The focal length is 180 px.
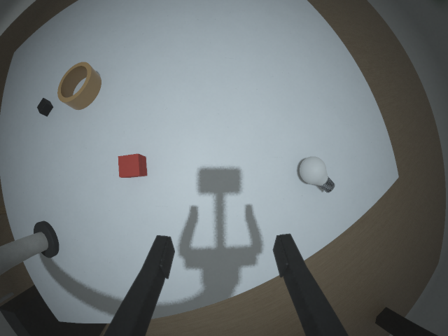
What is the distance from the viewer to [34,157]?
0.829 ft

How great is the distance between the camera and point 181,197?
0.30 m

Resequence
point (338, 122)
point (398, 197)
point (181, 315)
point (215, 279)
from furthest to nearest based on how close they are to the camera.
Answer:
point (398, 197), point (181, 315), point (338, 122), point (215, 279)

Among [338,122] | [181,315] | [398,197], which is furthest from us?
[398,197]

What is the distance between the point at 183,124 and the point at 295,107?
232mm

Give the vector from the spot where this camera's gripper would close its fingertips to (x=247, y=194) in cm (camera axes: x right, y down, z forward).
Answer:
(4.4, -0.5, 19.9)

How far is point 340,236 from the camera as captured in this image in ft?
3.29

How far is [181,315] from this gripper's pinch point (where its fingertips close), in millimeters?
1192

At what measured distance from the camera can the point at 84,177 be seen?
0.27 m

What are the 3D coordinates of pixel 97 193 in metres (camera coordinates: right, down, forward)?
(-0.244, 0.049, 0.276)

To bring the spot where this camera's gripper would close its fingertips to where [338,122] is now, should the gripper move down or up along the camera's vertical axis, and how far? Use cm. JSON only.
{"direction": "up", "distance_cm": 16.3}

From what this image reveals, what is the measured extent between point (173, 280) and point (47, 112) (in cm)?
48.8

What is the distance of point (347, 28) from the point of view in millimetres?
1213

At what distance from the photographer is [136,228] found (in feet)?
0.93

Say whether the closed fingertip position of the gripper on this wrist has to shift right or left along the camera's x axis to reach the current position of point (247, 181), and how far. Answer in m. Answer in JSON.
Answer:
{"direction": "right", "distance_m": 0.042}

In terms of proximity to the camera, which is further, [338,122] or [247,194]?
[338,122]

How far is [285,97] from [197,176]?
0.24 metres

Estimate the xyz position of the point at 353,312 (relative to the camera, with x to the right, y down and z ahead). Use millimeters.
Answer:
(1337, 1488, 999)

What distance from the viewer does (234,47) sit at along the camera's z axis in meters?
0.33

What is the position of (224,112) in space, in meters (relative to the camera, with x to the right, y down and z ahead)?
(-0.001, -0.102, 0.316)

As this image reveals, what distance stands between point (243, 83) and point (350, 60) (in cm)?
39.9

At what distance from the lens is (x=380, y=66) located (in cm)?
124.0

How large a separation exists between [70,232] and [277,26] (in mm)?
713

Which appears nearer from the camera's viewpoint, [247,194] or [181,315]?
[247,194]

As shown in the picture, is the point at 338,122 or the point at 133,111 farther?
the point at 338,122

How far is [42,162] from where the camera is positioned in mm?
257

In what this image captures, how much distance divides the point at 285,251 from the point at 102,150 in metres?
0.34
